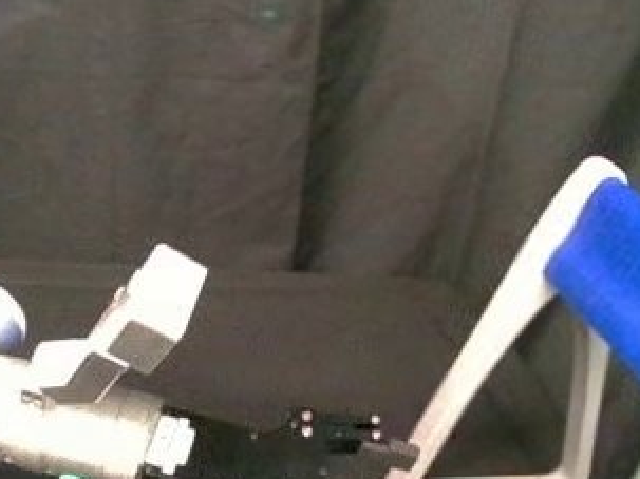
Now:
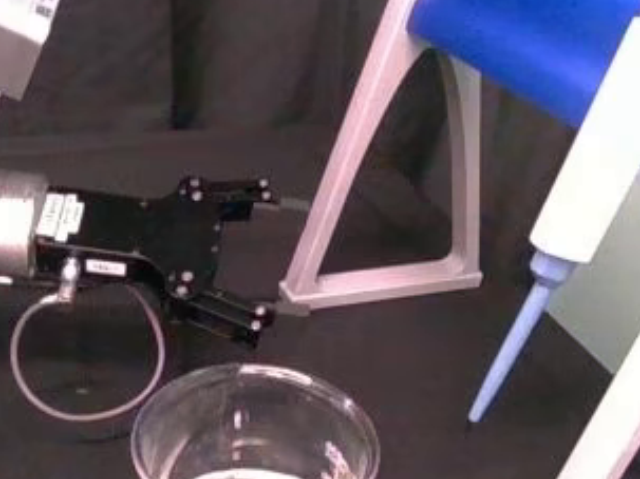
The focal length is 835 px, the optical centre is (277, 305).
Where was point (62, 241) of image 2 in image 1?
[169, 473]
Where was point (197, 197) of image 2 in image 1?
[307, 433]
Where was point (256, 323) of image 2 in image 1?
out of view
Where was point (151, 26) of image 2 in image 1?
[284, 175]
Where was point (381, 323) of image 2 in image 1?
out of view
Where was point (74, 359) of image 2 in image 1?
out of view
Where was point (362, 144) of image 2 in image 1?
[481, 372]
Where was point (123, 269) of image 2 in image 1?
out of view
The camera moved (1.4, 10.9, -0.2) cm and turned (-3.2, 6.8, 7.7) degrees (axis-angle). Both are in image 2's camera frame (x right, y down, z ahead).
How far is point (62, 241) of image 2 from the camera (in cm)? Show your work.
In image 1: (169, 473)
Lens distortion: small
Without the rotation = (169, 473) rotated by (3.2, -6.8, -7.7) degrees = (89, 448)
Disparity in y = 448 - 241 = 207 px
Pixels from centre = 448 - 305 = 143 px
Depth = (focal length · move down - pixels from centre · move ahead) / disparity = (835 · 10.9 - 143 · (-0.2)) / 207 = (9101.5 - (-28.6)) / 207 = 9130.1 / 207 = 44.1 cm
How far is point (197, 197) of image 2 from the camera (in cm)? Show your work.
In image 1: (307, 433)
Lens distortion: small
Without the rotation = (307, 433) rotated by (3.2, -6.8, -7.7) degrees = (222, 387)
Disparity in y = 387 - 197 = 190 px
Pixels from centre = 387 - 305 = 82 px
Depth = (focal length · move down - pixels from centre · move ahead) / disparity = (835 · 10.9 - 82 · (-0.2)) / 190 = (9101.5 - (-16.4)) / 190 = 9117.9 / 190 = 48.0 cm
